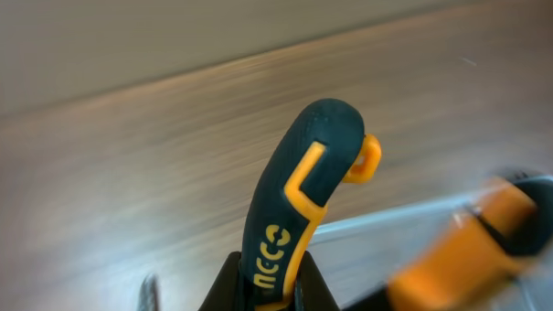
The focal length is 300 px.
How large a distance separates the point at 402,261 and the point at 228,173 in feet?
0.80

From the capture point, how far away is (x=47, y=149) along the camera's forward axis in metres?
0.42

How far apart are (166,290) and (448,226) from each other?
0.35 m

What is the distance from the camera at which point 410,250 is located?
361 millimetres

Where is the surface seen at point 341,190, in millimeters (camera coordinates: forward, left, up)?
(389, -84, -46)

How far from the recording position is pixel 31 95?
406mm

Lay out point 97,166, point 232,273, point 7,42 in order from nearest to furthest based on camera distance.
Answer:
point 232,273, point 7,42, point 97,166

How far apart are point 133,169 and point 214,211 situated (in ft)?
0.43

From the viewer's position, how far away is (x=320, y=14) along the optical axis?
0.43 metres

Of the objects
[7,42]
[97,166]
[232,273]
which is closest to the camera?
[232,273]

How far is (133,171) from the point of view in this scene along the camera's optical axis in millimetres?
404

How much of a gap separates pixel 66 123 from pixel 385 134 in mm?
464

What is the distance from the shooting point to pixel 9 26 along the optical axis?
30.7 cm

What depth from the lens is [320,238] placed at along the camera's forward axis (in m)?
0.37

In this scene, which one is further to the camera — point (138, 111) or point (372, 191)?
point (138, 111)

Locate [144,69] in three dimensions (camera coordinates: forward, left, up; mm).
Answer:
(427, 191, 124)

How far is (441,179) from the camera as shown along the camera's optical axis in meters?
0.39

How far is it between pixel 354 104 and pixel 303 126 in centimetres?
38.8

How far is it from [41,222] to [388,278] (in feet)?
1.47

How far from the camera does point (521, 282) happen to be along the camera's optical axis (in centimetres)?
34.6

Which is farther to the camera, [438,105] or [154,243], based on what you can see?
[438,105]

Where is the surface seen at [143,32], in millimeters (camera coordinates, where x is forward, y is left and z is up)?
(366, 165, 153)
